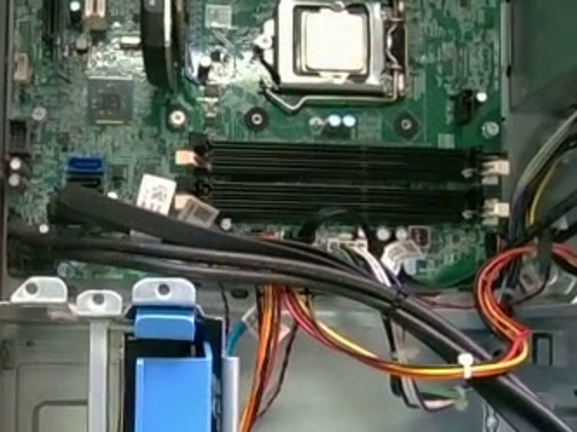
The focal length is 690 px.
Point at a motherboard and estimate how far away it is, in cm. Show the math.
Position in the image: (236, 61)
Edge pixels: (11, 81), (500, 87)
Span in the image = sqrt((500 - 11)^2 + (87 - 81)^2) = 489 px
Real span ≈ 24.5 cm
Depth = focal length * real span / span in the image = 690 * 24.5 / 489 = 34.6 cm
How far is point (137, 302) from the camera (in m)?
0.190
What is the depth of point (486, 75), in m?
0.348
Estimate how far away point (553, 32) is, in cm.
31.7
